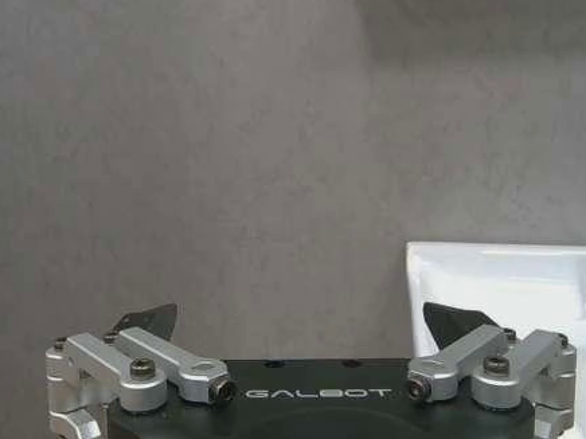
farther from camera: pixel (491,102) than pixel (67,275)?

Nope.

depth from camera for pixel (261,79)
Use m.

0.214 metres.

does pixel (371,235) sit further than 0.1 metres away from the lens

Yep.

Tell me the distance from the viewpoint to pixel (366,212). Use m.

0.223 metres.

